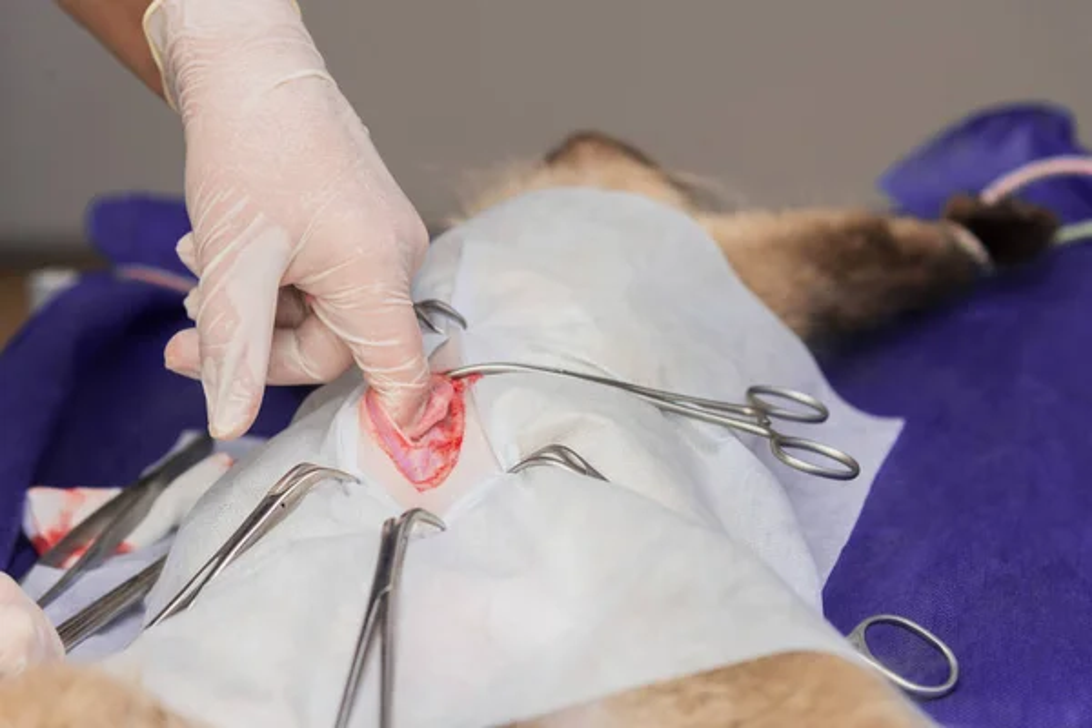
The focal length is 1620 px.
Operator: How far does the surgical clamp at [854, 637] lie from the point of view of this shot? Give it in meters.
Robot: Roughly 0.562 meters.
Operator: Can u tell how long the surgical clamp at [854, 637] is
Give it in meters.
Robot: Roughly 0.165 meters.
